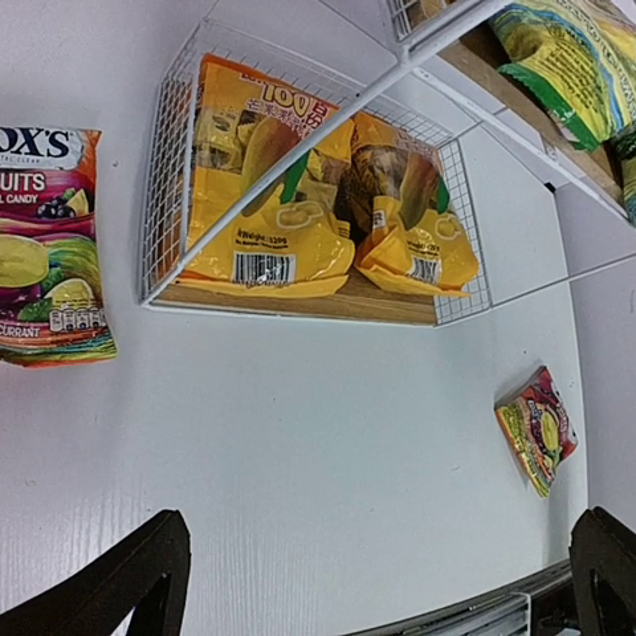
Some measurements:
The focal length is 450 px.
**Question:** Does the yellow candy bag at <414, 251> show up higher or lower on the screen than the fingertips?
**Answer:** higher

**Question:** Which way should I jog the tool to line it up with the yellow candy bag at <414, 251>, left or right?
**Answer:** right

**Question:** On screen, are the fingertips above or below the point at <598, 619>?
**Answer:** above

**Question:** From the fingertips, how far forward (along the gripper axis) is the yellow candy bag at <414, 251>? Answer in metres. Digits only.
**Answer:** 0.291

